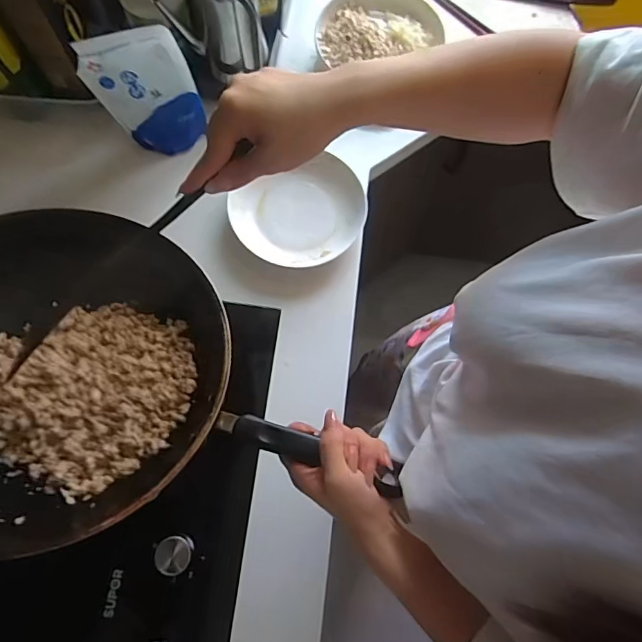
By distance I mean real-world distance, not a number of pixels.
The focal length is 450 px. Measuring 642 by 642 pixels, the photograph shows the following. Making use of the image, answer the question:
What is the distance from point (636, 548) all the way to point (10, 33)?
2.597 feet

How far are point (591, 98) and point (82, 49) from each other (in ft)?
1.76

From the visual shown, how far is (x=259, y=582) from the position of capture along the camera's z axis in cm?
86.5

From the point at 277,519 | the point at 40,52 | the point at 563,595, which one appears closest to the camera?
the point at 563,595

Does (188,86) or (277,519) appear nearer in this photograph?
(188,86)

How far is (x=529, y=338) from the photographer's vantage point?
289mm

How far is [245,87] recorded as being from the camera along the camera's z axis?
0.31 meters

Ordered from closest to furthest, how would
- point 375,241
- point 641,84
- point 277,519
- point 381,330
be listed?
1. point 641,84
2. point 277,519
3. point 375,241
4. point 381,330

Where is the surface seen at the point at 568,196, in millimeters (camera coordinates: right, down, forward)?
(211, -106, 386)

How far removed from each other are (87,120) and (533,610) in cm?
74.1

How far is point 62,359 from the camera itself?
1.569ft

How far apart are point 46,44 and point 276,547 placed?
0.92 m

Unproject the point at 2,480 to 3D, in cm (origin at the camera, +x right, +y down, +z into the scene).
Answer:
(-30.1, 15.0, 43.0)

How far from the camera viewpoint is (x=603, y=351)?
24.3 cm

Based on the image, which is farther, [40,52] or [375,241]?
[375,241]

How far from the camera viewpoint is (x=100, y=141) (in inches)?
25.76

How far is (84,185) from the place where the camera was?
66.5 cm

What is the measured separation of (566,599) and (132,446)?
38.1 cm

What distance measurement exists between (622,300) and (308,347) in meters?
0.42

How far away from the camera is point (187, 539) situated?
1.661 ft

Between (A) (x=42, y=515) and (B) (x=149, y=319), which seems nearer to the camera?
(A) (x=42, y=515)

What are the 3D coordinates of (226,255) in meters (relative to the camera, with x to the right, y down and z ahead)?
(-0.126, -0.087, 0.606)

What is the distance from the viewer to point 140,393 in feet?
1.55
